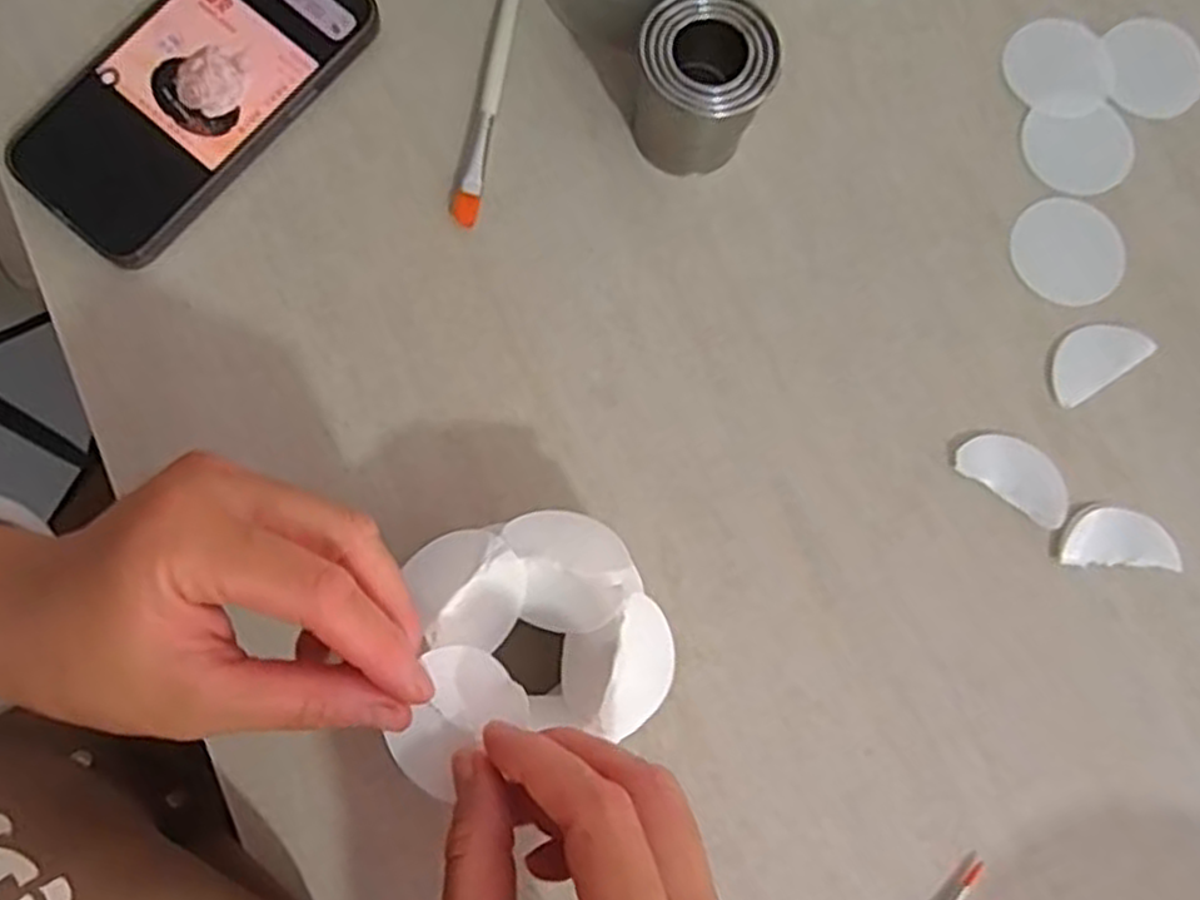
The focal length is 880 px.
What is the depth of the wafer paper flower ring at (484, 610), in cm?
29.4
